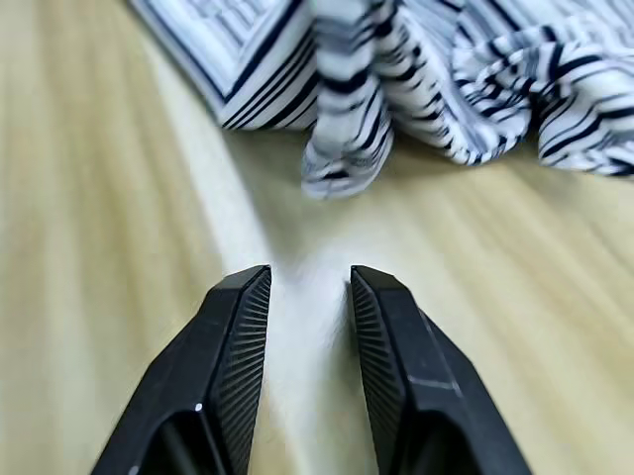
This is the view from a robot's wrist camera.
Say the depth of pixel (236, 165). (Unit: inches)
Roughly 5.4 in.
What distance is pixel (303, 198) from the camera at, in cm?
I'd estimate 13.2 cm.
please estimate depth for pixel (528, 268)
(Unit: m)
It's 0.130 m away.
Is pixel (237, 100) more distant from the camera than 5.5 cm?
Yes.
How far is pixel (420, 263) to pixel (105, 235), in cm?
roughly 12.2 cm
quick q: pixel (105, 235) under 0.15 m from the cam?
Yes.
